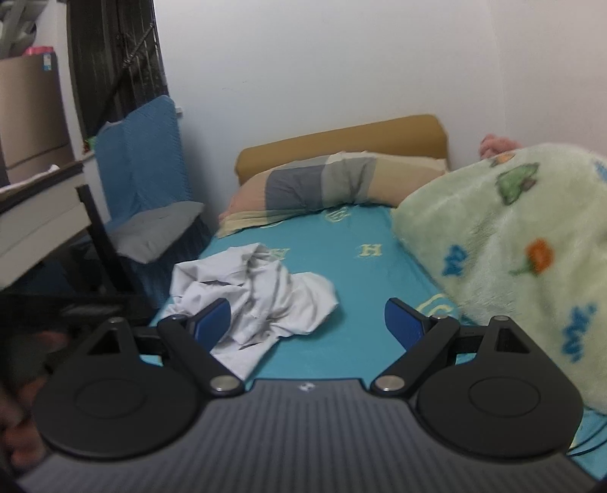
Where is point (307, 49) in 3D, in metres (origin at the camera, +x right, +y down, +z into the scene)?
(-0.001, -0.747, 0.968)

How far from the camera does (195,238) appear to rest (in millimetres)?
1092

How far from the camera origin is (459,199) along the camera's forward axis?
0.40 metres

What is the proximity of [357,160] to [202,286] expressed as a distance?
0.55m

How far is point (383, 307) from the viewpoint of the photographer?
40.6cm

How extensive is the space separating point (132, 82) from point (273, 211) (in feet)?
4.36

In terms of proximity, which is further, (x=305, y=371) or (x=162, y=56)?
(x=162, y=56)

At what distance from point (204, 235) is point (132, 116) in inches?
26.35

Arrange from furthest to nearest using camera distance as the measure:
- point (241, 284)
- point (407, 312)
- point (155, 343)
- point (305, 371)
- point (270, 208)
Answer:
point (270, 208)
point (241, 284)
point (305, 371)
point (407, 312)
point (155, 343)

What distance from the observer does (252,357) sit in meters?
0.34

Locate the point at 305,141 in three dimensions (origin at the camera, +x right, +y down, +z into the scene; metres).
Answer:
(-0.011, -0.356, 1.052)

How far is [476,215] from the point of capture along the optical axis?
364mm

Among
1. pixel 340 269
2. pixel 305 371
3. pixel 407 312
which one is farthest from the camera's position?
pixel 340 269

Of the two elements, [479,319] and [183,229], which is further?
[183,229]

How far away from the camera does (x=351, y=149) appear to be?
994 mm

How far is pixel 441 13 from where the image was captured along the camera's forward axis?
2.592ft

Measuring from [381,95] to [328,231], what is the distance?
687 millimetres

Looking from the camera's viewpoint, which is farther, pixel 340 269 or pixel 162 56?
pixel 162 56

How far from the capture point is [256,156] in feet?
3.51

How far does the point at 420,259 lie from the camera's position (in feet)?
1.49

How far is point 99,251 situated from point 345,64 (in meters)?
1.12

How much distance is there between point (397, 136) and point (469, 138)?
35.4 cm

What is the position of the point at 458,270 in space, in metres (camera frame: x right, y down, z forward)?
(0.224, 0.055, 0.376)
